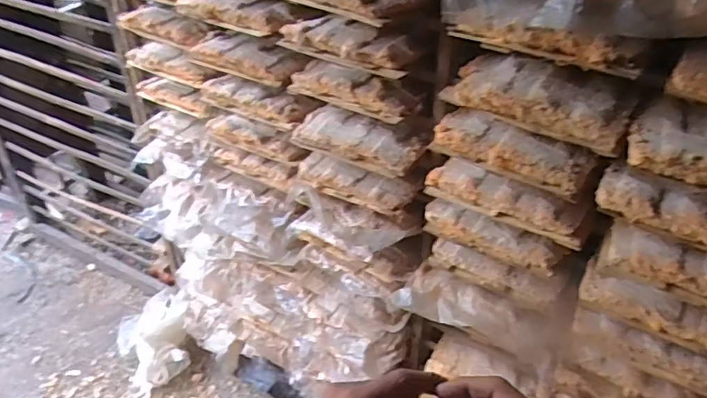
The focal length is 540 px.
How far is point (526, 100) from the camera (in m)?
0.716
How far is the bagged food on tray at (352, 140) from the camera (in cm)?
94.5
